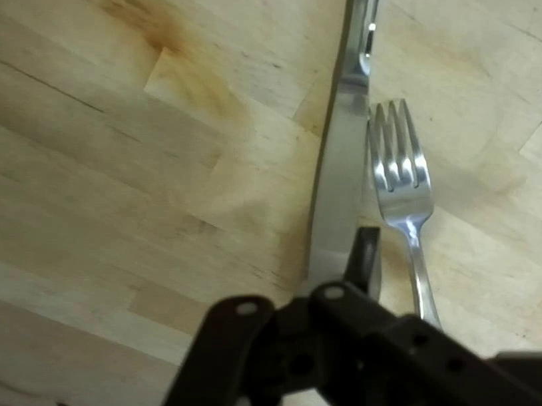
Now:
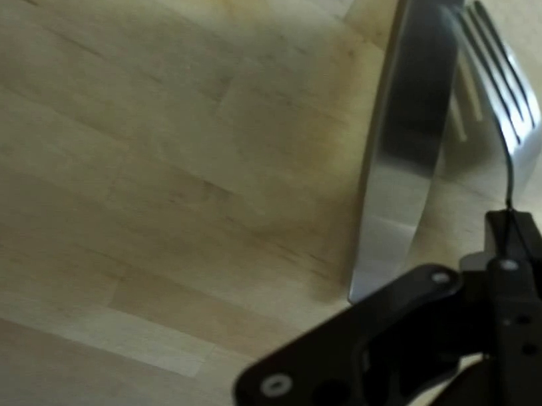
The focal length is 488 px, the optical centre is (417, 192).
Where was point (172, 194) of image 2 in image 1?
[178, 229]
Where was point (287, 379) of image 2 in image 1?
on the gripper
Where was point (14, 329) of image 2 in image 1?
[59, 328]
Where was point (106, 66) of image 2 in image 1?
[142, 147]
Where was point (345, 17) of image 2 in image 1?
[293, 117]
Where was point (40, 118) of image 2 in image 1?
[96, 180]
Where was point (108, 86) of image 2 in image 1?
[142, 159]
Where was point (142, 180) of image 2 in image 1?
[159, 219]
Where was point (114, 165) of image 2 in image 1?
[141, 209]
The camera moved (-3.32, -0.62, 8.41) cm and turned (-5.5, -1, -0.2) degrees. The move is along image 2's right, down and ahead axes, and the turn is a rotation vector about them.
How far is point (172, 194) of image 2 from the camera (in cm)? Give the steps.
In image 1: (178, 229)
Lens distortion: small
Without the rotation = (178, 229) rotated by (5.5, 1, 0.2) degrees = (189, 181)
Shift in x = 189 − 172 = 17 px
Pixels from centre = 189 − 417 = -228 px
Depth = (focal length × move right − pixels from centre × move ahead) ÷ shift = (488 × (-3.32) − (-228) × 8.41) ÷ 17 = (-1620.16 − (-1917.48)) ÷ 17 = 297.32 ÷ 17 = 17.5 cm
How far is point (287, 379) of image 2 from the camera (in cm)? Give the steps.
In image 1: it moves with the camera, so can't triangulate
Depth ≈ 8.6 cm
